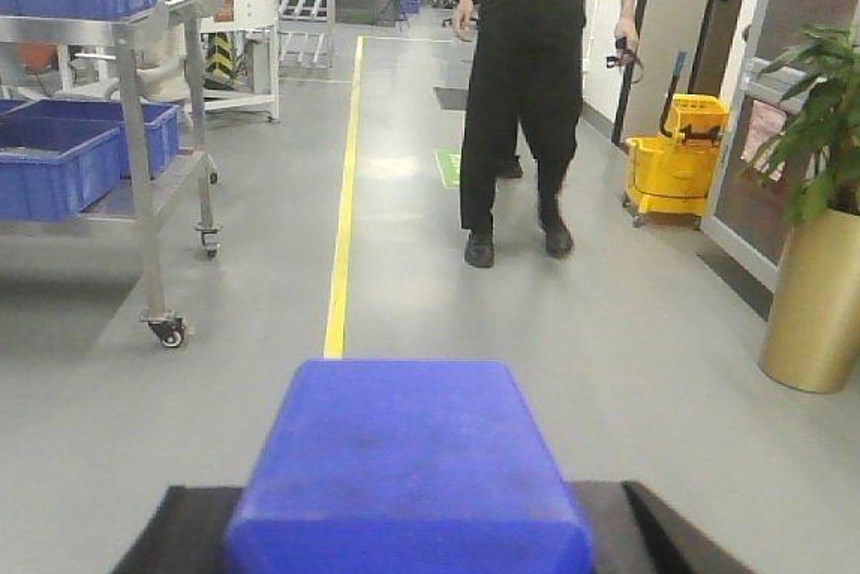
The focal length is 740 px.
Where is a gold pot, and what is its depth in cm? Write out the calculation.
Position in the image: (823, 297)
Endpoints: (808, 391), (848, 212)
Size in the image = √((848 − 808)² + (391 − 212)²) = 183 px
Real size ≈ 49.2 cm
Distance from the camera = focal length × real size / size in the image = 740 × 49.2 / 183 = 199.0 cm
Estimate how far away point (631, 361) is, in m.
2.127
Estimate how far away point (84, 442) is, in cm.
168.0
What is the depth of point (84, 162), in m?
1.898
